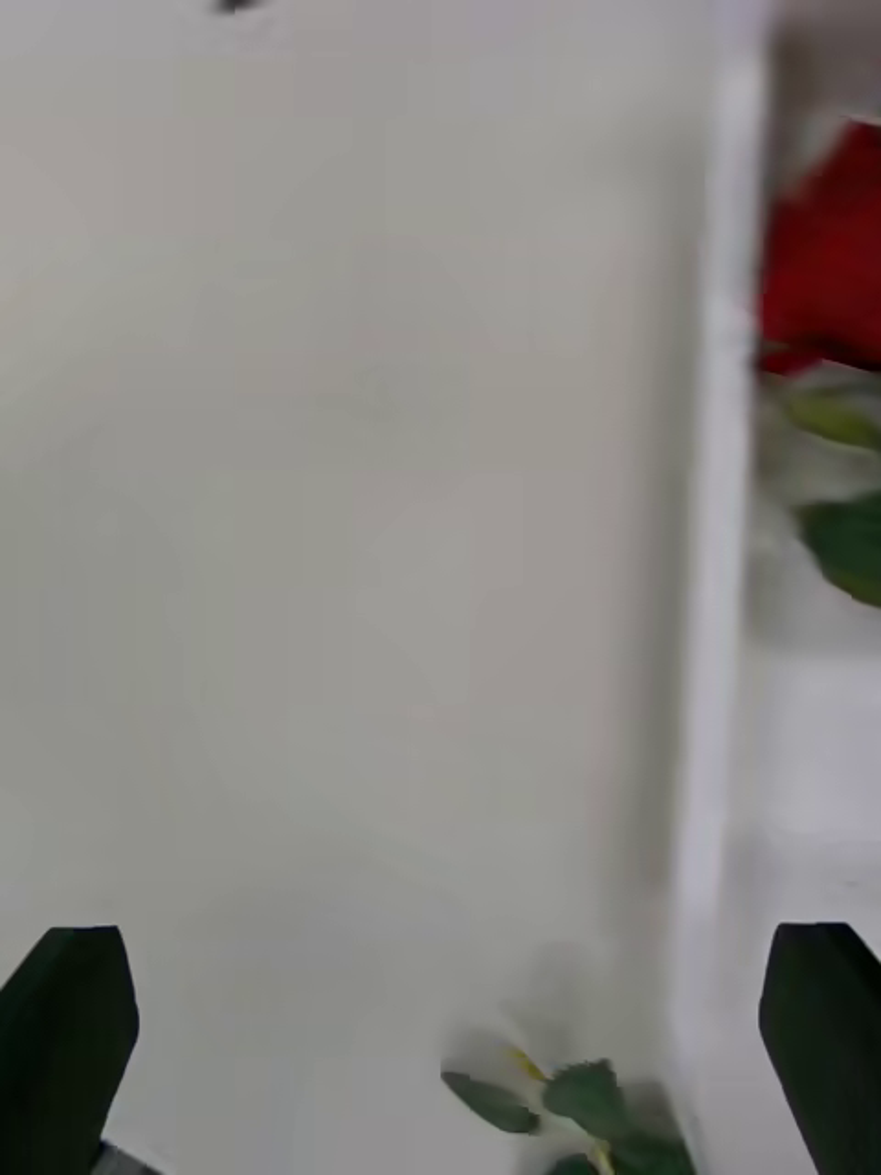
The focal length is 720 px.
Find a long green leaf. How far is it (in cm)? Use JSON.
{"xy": [500, 1107], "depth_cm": 28.8}
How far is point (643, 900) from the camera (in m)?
0.270
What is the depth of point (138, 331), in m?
0.368
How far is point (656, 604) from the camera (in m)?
0.269
